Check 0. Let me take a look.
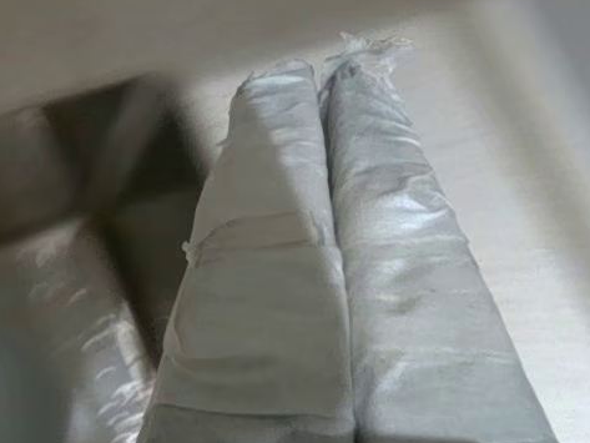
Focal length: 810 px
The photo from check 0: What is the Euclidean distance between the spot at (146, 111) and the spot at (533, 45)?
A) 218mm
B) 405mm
A)
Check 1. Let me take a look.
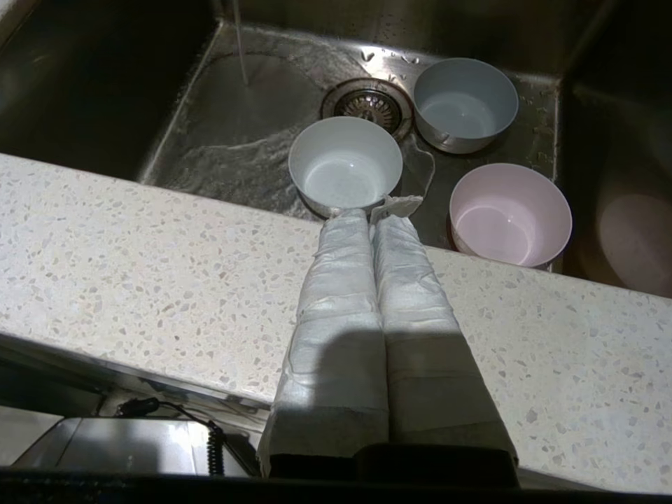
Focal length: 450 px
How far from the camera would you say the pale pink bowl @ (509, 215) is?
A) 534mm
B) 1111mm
A)
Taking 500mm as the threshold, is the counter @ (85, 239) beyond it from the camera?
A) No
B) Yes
A)
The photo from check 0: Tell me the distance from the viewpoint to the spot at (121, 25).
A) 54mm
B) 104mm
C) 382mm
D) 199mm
C)
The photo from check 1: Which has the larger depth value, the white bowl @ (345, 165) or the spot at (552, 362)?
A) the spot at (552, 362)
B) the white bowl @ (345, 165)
B)
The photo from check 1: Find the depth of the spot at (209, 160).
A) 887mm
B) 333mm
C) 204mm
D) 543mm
D)
